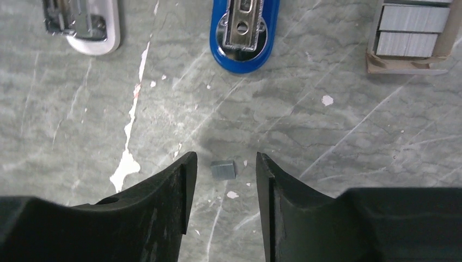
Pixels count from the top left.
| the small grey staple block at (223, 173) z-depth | 0.17 m |
